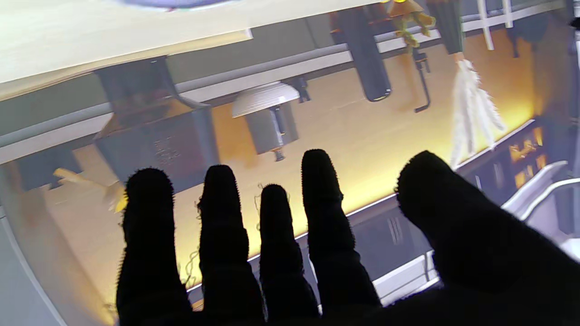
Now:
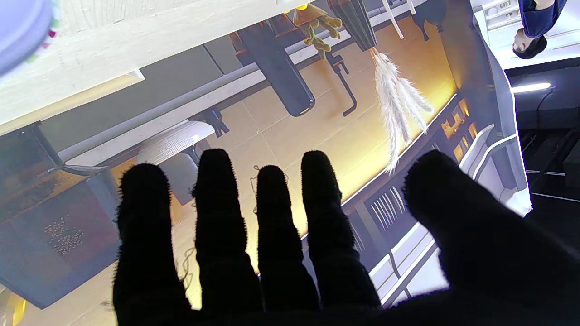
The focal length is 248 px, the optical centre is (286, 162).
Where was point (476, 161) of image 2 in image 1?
[536, 194]
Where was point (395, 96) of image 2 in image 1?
[470, 105]
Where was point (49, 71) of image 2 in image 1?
[201, 12]
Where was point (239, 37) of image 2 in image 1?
[338, 17]
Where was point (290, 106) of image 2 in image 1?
[367, 91]
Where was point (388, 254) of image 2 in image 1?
[422, 255]
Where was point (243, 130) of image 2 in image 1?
[322, 102]
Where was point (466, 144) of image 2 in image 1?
[530, 173]
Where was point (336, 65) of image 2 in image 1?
[419, 62]
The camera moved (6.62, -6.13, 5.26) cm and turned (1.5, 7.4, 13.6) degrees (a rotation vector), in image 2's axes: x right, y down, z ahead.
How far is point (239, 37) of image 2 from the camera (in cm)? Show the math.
In image 1: (338, 17)
Lens distortion: small
With the camera's turn undone = (338, 17) rotated by (-1.5, -7.4, -13.6) degrees = (271, 23)
Parallax in x = 271 - 239 = 32 px
Pixels from centre = 271 - 286 = -15 px
Depth = (focal length * move right - pixels from centre * move ahead) / parallax = (248 * 6.62 - (-15) * 5.26) / 32 = (1641.76 - (-78.9)) / 32 = 1720.66 / 32 = 53.8 cm
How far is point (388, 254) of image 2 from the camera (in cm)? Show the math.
In image 1: (422, 255)
Lens distortion: small
With the camera's turn undone = (422, 255) rotated by (-1.5, -7.4, -13.6) degrees = (401, 227)
Parallax in y = 227 - 254 = -27 px
Pixels from centre = 227 - 162 = 65 px
Depth = (focal length * move down - pixels from centre * move ahead) / parallax = (248 * (-6.13) - 65 * 5.26) / (-27) = (-1520.24 - 341.9) / (-27) = -1862.14 / (-27) = 69.0 cm
